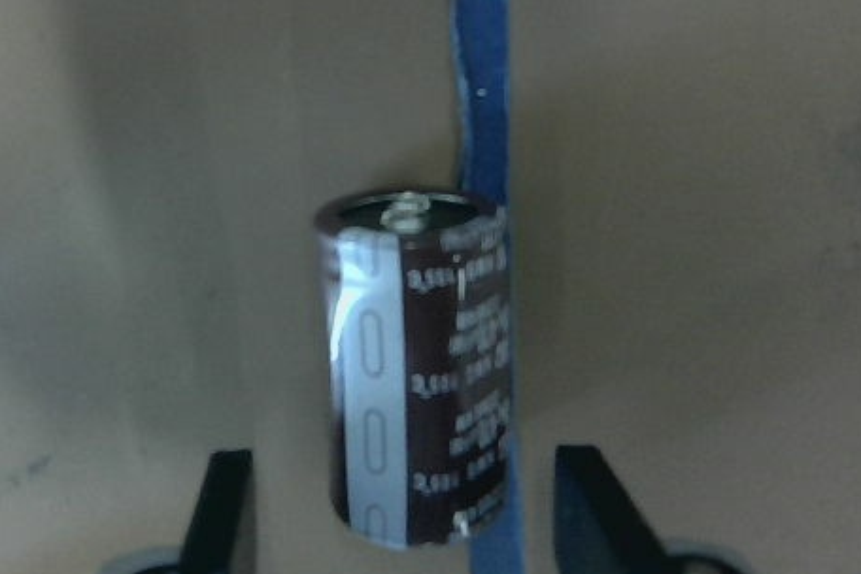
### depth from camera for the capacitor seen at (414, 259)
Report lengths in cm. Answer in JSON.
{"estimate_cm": 12}

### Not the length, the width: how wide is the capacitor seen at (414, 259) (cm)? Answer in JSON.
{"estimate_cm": 3}

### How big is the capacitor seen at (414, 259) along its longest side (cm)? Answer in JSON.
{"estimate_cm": 5}

